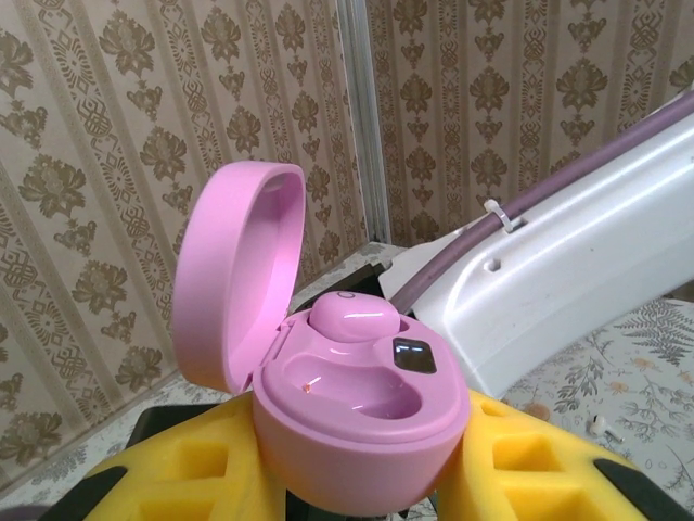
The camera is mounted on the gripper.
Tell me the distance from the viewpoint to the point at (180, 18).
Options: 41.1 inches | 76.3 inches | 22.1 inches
22.1 inches
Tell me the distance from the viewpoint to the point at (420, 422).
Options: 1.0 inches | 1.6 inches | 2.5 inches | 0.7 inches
2.5 inches
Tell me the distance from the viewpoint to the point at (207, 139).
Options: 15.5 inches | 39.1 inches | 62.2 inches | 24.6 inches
24.6 inches
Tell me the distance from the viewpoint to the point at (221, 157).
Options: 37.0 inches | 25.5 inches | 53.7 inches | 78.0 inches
25.5 inches
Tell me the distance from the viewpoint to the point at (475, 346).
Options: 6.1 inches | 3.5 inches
6.1 inches
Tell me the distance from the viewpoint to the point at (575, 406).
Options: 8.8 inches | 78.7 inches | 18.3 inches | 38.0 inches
18.3 inches
